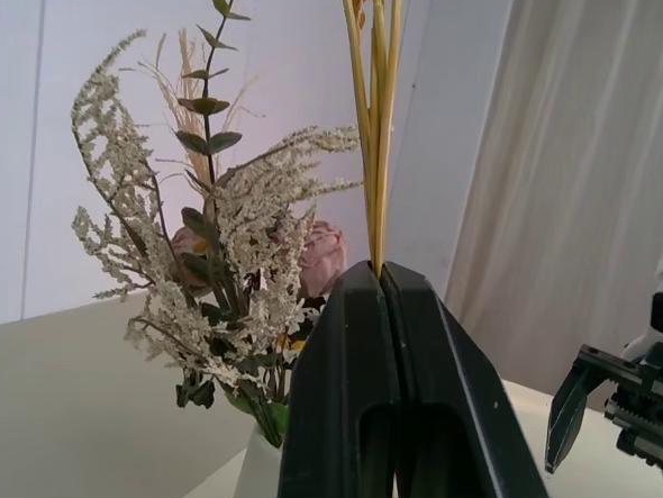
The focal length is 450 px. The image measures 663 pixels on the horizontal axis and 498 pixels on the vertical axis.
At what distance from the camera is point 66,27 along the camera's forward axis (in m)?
0.534

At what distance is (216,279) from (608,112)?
57.75 inches

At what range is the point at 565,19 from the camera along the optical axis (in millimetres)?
1304

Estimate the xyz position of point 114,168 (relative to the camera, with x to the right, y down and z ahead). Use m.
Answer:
(-0.099, -0.037, 0.202)

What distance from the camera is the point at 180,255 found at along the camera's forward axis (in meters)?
0.215

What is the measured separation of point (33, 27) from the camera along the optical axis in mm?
502

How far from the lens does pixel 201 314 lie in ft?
0.685

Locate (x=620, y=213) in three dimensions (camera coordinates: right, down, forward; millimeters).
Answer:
(881, -110, 1336)

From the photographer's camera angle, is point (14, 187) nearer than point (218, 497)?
No

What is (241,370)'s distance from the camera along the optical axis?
0.694 feet

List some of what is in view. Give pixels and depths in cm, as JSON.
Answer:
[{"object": "stems", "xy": [375, 121], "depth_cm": 8.3}]

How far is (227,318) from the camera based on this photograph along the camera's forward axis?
208mm

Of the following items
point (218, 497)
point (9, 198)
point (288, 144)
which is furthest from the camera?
point (9, 198)

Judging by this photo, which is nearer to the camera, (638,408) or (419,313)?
(419,313)

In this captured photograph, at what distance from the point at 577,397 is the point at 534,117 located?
4.300ft

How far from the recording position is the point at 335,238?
212mm

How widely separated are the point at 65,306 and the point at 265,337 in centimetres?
55.2

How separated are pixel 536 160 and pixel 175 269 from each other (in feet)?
4.688
